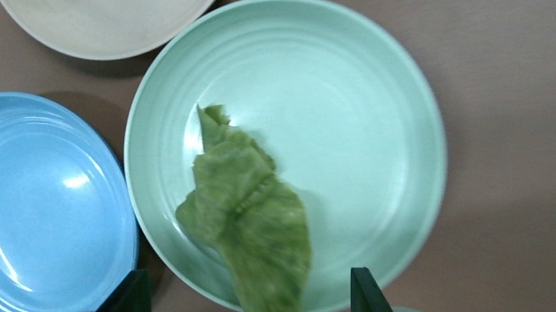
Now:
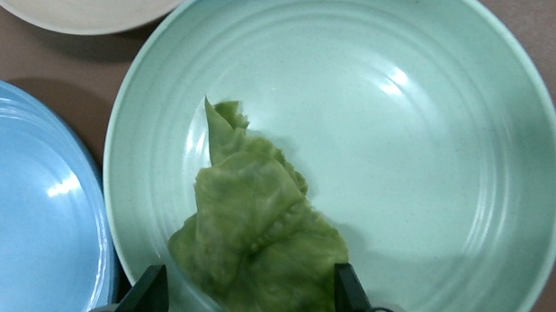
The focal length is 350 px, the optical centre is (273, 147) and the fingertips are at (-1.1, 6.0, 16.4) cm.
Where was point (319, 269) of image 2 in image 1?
[284, 221]
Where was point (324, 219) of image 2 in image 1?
[288, 187]
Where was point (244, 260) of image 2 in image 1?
[231, 218]
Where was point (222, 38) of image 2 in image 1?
[208, 58]
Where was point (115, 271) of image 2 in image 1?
[136, 235]
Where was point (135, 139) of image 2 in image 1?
[146, 137]
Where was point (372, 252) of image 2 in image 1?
[324, 208]
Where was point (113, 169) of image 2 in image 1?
[131, 159]
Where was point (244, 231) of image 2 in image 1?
[229, 197]
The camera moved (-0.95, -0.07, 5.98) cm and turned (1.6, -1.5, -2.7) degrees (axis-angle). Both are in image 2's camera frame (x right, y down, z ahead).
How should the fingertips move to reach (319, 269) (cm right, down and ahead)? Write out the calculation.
Match in image 1: (284, 221)
Lens distortion: small
With the camera's turn undone = (284, 221) rotated by (-1.6, 1.5, 2.7) degrees = (290, 232)
Parallax in y = 232 − 269 = -37 px
Pixels from centre = 232 − 147 = 85 px
Depth = (focal length × move down − pixels from centre × move ahead) ÷ parallax = (350 × (-0.07) − 85 × 5.98) ÷ (-37) = (-24.5 − 508.3) ÷ (-37) = -532.8 ÷ (-37) = 14.4 cm
Right of the camera = (x − centre x) × depth ÷ focal length = (319 − 273) × 14.4 ÷ 350 = 1.9 cm
Down from the camera = (y − centre y) × depth ÷ focal length = (269 − 147) × 14.4 ÷ 350 = 5.0 cm
From the fingertips = (right, down, depth) − fingertips = (1.9, 5.0, 14.4) − (-1.1, 6.0, 16.4) = (3.0, -1.0, -2.0) cm
Is that point where the fingertips would close? maybe
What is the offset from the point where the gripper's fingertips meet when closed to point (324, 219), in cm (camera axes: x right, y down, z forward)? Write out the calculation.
Match in image 1: (288, 187)
Lens distortion: small
With the camera's turn undone = (288, 187) rotated by (-1.6, 1.5, 2.7) degrees = (295, 198)
Parallax in x = 295 − 324 = -29 px
Pixels from centre = 295 − 273 = 22 px
Depth = (focal length × move right − pixels from centre × move ahead) ÷ parallax = (350 × (-0.95) − 22 × 5.98) ÷ (-29) = (-332.5 − 131.56) ÷ (-29) = -464.06 ÷ (-29) = 16.0 cm
Right of the camera = (x − centre x) × depth ÷ focal length = (324 − 273) × 16.0 ÷ 350 = 2.3 cm
Down from the camera = (y − centre y) × depth ÷ focal length = (219 − 147) × 16.0 ÷ 350 = 3.3 cm
From the fingertips = (right, down, depth) − fingertips = (2.3, 3.3, 16.0) − (-1.1, 6.0, 16.4) = (3.4, -2.7, -0.4) cm
Is that point where the fingertips would close? no
